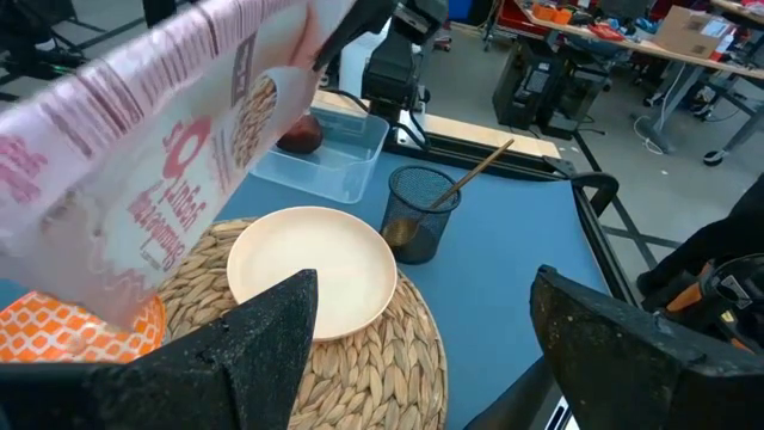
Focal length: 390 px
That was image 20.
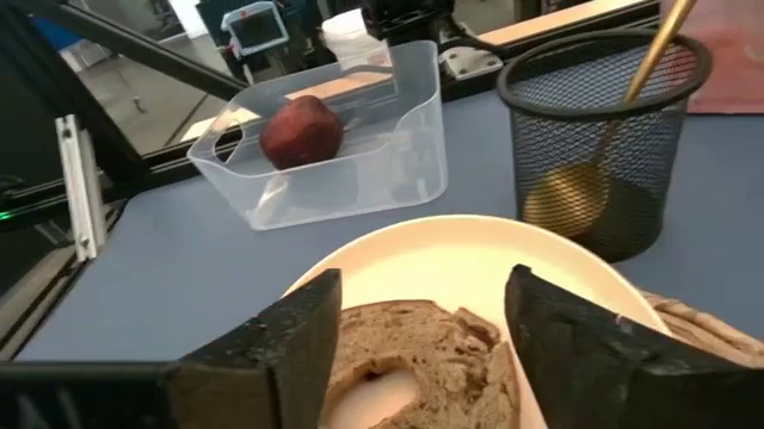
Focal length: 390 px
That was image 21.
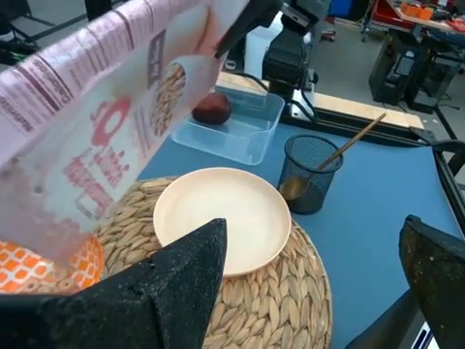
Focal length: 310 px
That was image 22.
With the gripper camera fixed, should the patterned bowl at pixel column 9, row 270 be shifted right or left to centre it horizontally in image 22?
Right.
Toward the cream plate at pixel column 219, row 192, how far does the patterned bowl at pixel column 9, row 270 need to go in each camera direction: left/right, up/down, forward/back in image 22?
Right 18.2 centimeters; up 7.2 centimeters; forward 16.3 centimeters.
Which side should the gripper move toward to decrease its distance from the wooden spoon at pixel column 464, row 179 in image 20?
Right.
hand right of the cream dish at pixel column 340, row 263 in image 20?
Yes.
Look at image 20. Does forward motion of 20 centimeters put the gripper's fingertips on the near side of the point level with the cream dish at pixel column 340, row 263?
Yes.
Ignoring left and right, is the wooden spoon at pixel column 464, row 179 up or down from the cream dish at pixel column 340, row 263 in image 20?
Up.
